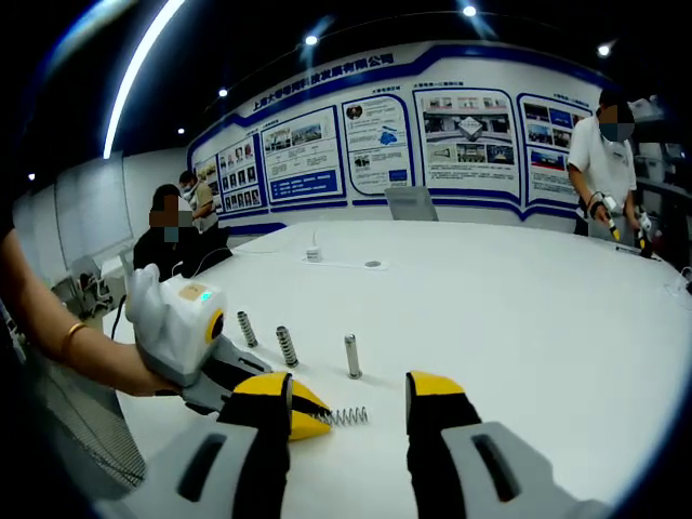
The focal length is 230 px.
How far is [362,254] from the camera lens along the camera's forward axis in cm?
65.5

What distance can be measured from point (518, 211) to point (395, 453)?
226.8 centimetres

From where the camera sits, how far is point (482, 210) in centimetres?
184.0

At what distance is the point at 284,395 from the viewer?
0.261 feet

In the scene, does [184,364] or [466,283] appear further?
[466,283]

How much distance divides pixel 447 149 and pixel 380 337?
2.06m

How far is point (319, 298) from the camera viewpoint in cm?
43.3

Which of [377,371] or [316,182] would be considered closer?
[377,371]

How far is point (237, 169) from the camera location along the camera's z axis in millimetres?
2972

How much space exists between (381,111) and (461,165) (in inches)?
37.10

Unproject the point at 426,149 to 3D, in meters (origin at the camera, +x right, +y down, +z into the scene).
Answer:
(0.716, -1.101, 1.842)

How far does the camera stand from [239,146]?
2.79m

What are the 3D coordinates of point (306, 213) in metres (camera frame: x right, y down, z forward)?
(-0.543, -0.673, 2.754)

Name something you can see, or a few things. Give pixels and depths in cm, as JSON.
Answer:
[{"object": "sprung pin", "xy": [288, 346], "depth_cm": 25.6}]

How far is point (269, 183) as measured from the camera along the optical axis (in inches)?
110.61

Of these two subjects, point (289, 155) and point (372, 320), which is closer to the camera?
point (372, 320)

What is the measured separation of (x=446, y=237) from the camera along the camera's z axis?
2.455 ft

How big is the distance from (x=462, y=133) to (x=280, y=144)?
6.949 ft
